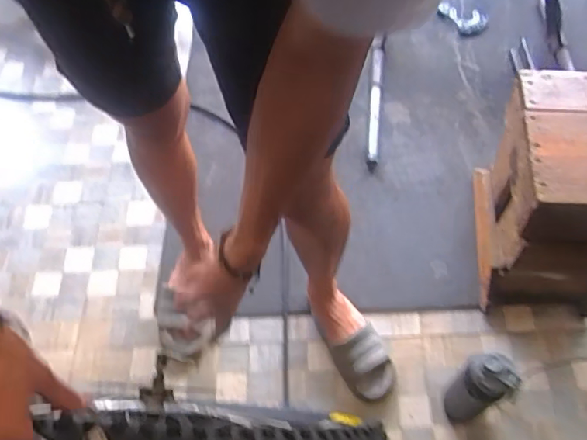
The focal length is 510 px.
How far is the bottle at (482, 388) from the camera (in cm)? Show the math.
Edges: (443, 407), (513, 363)
Physical size ≈ 16.3 cm
Size in the image = √((513 - 443)² + (407 - 363)²) = 83 px
Depth = focal length · physical size / size in the image = 510 · 16.3 / 83 = 100.2 cm
